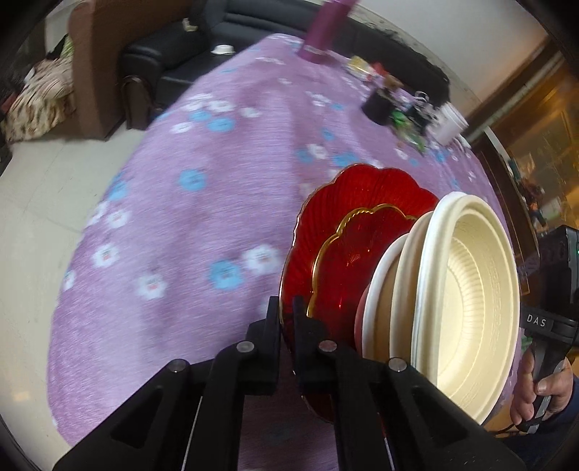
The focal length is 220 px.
[request] Locate a purple floral tablecloth and estimate the distance from the camera (m).
[reply] (202, 232), 0.154 metres
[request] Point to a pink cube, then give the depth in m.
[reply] pink cube not visible
[request] Give a pixel on the big red plate, and its distance along the optical axis in m.
[reply] (362, 196), 0.154 metres
[request] Locate a smaller red plate with one point.
[reply] (358, 250)
